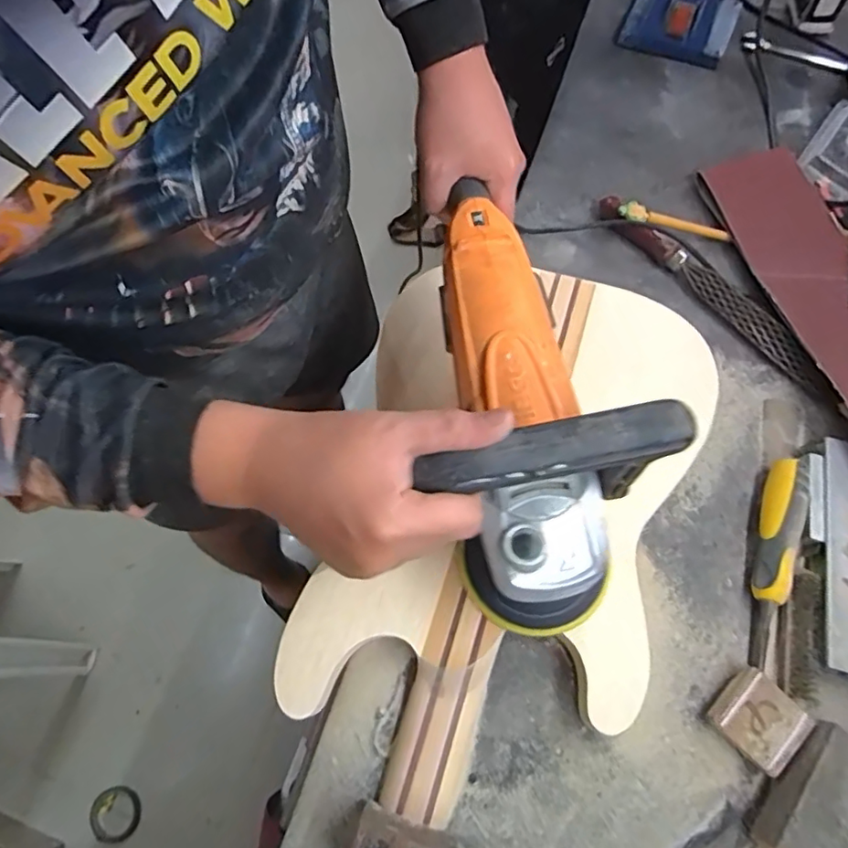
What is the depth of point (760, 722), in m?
0.416
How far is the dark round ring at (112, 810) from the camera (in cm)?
108.1
